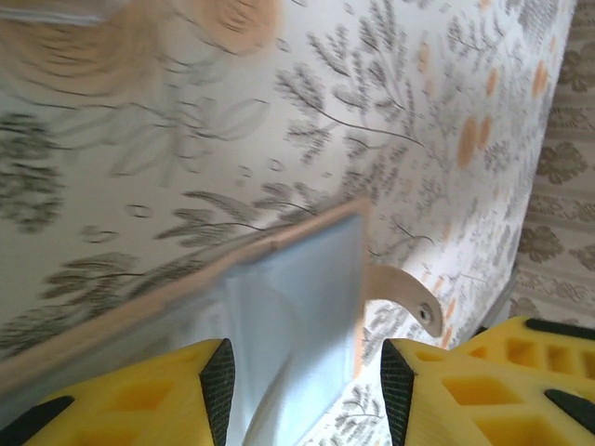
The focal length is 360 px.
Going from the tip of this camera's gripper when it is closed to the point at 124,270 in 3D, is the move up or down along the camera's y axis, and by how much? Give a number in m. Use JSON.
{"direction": "up", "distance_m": 0.023}

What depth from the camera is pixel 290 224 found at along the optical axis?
13.3 cm

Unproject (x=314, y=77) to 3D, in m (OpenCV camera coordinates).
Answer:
(0.005, -0.050, 0.125)

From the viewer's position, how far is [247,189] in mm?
114

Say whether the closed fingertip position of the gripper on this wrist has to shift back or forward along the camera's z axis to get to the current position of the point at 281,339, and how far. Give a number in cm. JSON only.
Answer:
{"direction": "forward", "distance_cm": 3.3}

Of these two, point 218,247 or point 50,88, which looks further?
point 218,247

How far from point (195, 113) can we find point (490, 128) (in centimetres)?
28.5

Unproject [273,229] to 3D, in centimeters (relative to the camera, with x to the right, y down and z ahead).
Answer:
(-0.9, 0.2, 12.7)

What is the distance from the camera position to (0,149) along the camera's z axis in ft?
0.216

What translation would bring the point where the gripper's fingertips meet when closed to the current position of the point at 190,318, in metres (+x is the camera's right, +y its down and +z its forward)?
(-0.033, -0.008, 0.007)

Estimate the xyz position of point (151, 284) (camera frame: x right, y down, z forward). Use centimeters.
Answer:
(-4.0, 1.6, 9.6)

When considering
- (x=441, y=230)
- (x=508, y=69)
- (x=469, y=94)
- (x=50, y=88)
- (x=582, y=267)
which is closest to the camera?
(x=50, y=88)

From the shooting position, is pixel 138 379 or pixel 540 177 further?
pixel 540 177

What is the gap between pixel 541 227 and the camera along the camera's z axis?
0.606m

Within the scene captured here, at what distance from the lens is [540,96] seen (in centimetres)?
43.1

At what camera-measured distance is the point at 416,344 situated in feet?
0.277

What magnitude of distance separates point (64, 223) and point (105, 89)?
0.030 m

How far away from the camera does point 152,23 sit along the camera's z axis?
80 mm

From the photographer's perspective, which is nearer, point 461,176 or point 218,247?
point 218,247

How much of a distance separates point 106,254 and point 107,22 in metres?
0.050

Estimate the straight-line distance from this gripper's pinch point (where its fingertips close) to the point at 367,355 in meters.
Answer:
0.137

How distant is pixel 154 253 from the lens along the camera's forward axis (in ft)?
0.310

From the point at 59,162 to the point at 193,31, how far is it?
0.044m

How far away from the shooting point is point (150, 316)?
0.311ft

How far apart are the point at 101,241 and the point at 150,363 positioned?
3.0 centimetres

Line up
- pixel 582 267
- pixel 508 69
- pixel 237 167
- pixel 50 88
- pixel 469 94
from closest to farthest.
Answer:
pixel 50 88, pixel 237 167, pixel 469 94, pixel 508 69, pixel 582 267

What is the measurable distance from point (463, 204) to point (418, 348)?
24.2cm
